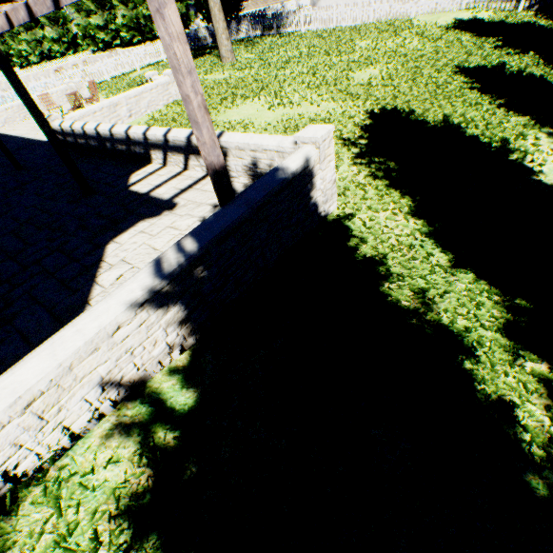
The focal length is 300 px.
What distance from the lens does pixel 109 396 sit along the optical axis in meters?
2.92

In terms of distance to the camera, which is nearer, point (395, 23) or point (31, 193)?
point (31, 193)

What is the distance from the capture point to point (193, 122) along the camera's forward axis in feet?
10.3

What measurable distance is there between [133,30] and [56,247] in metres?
42.3

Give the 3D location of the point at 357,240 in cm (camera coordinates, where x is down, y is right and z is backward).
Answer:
(-62, 135, -510)

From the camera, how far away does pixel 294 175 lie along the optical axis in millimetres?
4125

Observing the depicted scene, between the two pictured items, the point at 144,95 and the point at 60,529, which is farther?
the point at 144,95

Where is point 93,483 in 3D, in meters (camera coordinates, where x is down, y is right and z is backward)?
(1.71, -1.51, -2.54)

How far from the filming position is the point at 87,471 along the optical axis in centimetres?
259

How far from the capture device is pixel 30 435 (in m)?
2.44

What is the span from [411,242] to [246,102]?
8823mm

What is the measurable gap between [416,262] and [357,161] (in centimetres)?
346

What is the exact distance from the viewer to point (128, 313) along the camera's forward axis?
2769mm

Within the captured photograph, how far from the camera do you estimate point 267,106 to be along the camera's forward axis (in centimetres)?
1026

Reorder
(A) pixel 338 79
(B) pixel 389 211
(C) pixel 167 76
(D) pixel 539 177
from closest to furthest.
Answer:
1. (B) pixel 389 211
2. (D) pixel 539 177
3. (A) pixel 338 79
4. (C) pixel 167 76

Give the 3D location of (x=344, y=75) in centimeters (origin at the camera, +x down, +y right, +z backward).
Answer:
(-754, 253, -1130)

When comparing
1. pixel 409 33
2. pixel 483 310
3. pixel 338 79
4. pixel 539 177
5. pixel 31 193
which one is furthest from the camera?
pixel 409 33

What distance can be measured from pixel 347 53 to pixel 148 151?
1120 cm

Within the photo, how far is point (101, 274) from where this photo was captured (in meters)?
4.53

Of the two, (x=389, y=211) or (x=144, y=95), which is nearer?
(x=389, y=211)

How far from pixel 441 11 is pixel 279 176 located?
2101cm

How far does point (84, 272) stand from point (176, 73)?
129 inches

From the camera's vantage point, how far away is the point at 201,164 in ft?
21.0
